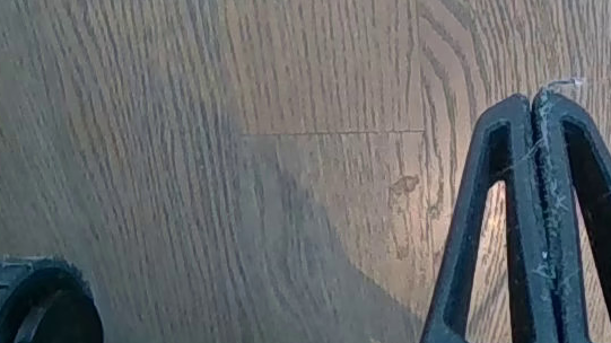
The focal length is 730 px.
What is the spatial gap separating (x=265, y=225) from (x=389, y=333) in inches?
4.88

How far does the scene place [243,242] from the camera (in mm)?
546

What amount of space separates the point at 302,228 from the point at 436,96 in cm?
14.0

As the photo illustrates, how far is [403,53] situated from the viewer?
0.455 meters

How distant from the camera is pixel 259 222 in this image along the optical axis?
53.6 cm

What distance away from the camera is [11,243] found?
0.592 m

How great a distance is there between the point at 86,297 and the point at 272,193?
161 millimetres

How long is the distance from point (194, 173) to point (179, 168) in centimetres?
1.1

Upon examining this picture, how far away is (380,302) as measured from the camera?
54.2 cm

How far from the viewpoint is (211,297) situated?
574 millimetres

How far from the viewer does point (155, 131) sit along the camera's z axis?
0.523m

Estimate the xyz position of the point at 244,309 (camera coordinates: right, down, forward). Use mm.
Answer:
(-43, 104, 573)

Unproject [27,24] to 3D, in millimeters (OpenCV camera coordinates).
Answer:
(-171, -94, 509)

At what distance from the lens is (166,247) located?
0.563 m

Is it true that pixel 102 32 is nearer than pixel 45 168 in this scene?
Yes

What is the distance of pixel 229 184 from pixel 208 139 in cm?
3.5

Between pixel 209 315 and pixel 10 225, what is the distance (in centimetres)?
15.4

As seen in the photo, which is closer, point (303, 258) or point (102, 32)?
point (102, 32)

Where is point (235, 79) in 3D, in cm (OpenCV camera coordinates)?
(-4.3, -6.0, 49.2)

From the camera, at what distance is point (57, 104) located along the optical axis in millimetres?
530
